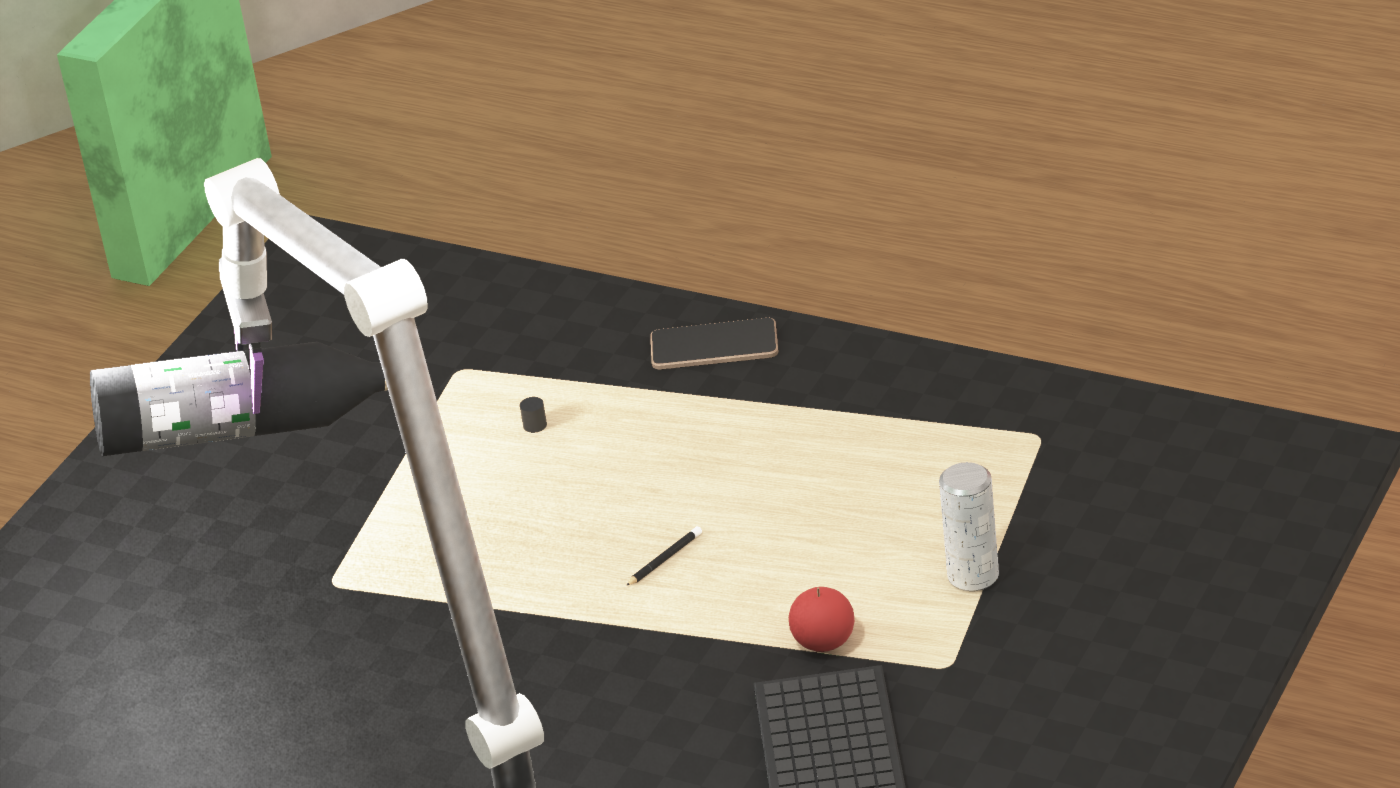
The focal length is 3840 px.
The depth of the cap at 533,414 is 4.22m.
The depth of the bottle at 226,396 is 3.88m.
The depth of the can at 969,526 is 3.88m.
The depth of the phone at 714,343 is 4.32m.
